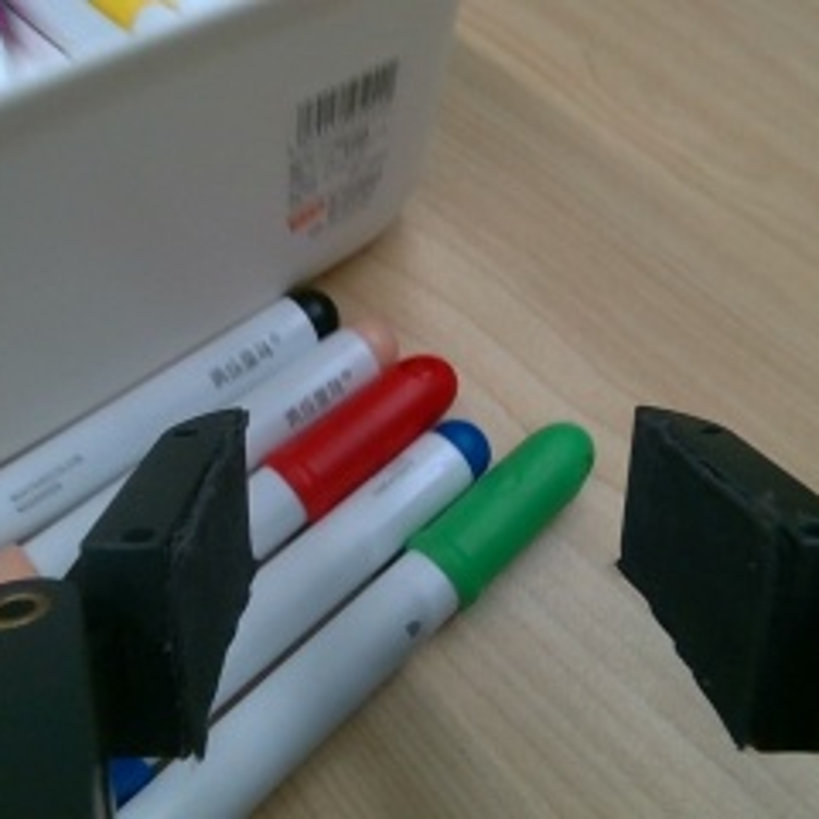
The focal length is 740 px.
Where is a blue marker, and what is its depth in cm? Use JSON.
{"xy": [377, 513], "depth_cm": 14.6}
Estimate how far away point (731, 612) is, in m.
0.075
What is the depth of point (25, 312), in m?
0.119
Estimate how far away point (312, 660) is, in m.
0.131
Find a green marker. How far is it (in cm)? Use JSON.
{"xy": [455, 547], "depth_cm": 14.2}
